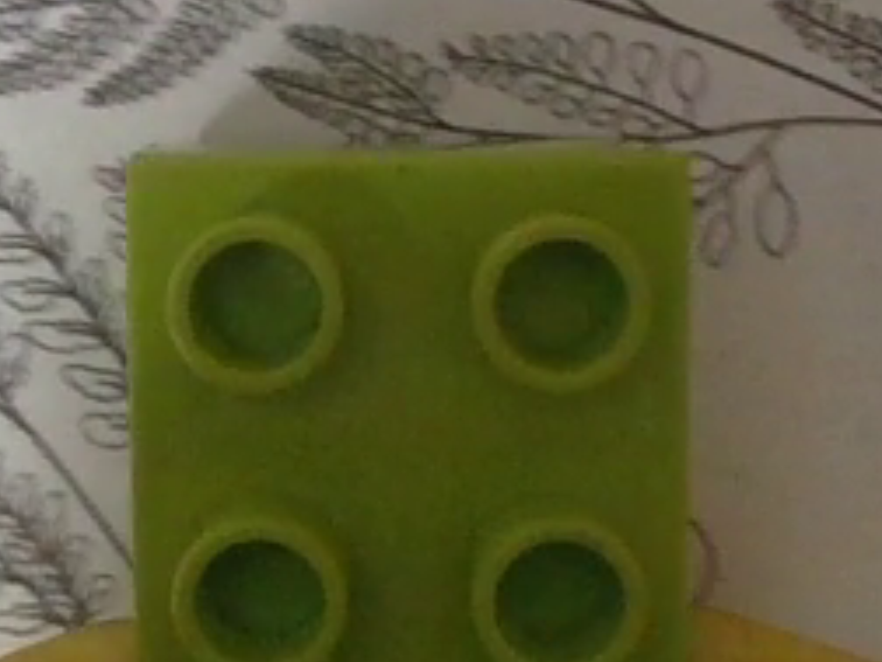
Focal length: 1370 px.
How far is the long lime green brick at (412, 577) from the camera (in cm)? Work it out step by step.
Physical span ~ 3.1 cm
Opposite edges: (138, 577), (684, 577)
Span in the image = 684 - 138 = 546 px
Depth = focal length * physical span / span in the image = 1370 * 3.1 / 546 = 7.8 cm
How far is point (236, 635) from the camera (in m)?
0.077
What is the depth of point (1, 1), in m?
0.095
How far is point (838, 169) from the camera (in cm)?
9.4
